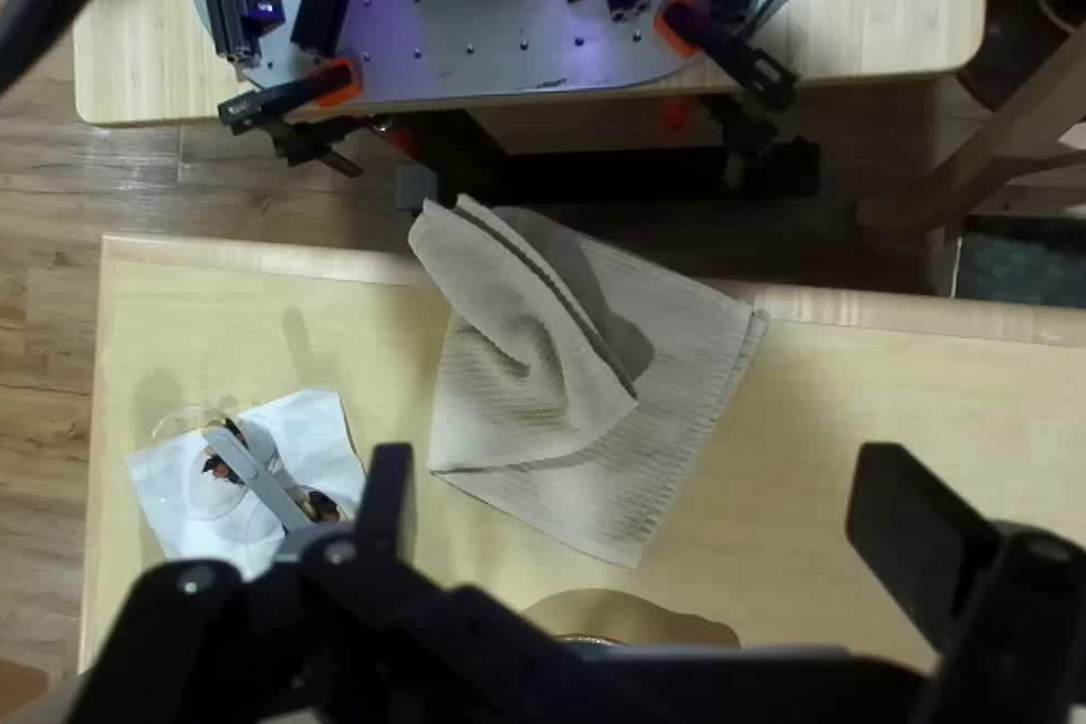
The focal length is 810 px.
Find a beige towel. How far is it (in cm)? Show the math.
Pixel: (597, 349)
Edge pixels: (483, 499), (604, 244)
Apparent size = √((604 - 483)² + (499 - 244)²) = 282 px
Actual size ≈ 21.3 cm
Depth = focal length × actual size / apparent size = 810 × 21.3 / 282 = 61.2 cm
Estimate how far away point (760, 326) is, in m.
0.571
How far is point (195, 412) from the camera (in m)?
0.689
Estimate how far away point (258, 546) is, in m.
0.680
